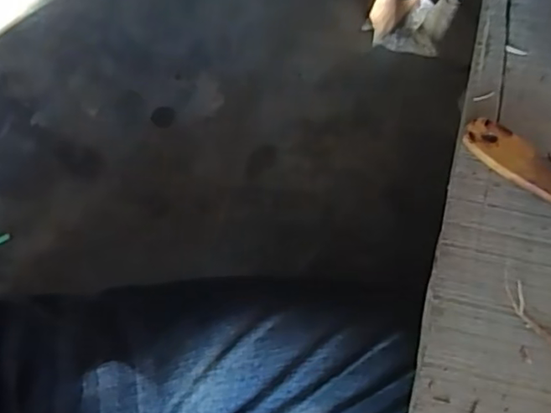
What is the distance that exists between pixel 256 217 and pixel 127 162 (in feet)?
0.583

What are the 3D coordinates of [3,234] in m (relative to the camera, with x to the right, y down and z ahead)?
(-0.326, 0.034, 0.707)

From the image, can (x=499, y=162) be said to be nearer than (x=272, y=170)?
Yes

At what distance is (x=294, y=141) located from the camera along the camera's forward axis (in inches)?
29.12

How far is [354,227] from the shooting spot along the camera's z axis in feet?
2.327

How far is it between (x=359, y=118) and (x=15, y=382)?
1.738 ft

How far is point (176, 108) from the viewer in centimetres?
77.9

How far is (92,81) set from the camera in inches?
31.54

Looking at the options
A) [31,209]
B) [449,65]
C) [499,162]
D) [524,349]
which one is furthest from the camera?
[449,65]

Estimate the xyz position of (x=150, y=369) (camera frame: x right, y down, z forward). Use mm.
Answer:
(-85, 111, 389)

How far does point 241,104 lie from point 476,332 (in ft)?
1.663

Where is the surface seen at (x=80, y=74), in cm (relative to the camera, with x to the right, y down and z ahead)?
(-26.4, -17.8, 80.4)

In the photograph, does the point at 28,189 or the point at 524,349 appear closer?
the point at 524,349

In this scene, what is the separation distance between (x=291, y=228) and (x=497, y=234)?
370mm

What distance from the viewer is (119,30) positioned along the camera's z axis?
0.819 m

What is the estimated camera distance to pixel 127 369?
38.5 cm

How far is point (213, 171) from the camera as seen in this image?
2.381ft

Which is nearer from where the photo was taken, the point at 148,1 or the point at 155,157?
the point at 155,157

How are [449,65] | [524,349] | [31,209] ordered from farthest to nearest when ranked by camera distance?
[449,65] → [31,209] → [524,349]

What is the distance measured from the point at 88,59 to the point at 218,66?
0.590 feet

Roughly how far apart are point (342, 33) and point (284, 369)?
56.3 cm

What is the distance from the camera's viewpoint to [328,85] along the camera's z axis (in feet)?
2.605

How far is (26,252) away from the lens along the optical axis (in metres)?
0.693
